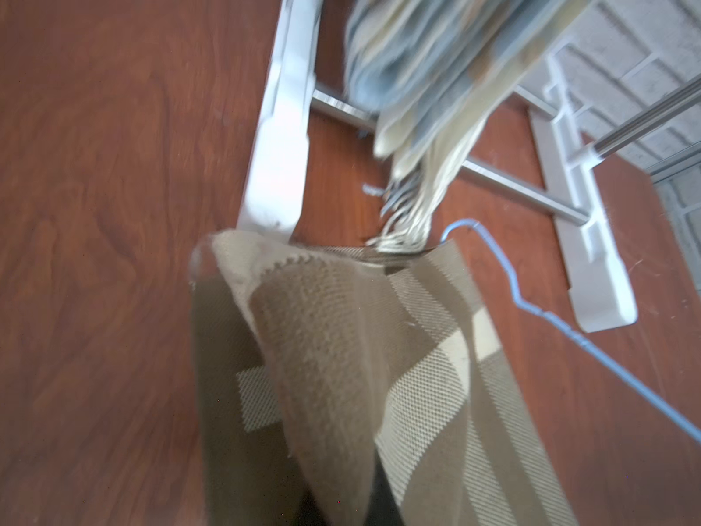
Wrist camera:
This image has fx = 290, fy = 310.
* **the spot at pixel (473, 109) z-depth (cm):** 14.8
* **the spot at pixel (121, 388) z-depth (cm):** 14.3
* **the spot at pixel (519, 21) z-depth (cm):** 11.0
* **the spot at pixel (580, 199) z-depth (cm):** 35.8
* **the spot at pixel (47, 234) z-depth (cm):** 15.1
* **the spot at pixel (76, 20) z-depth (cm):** 19.5
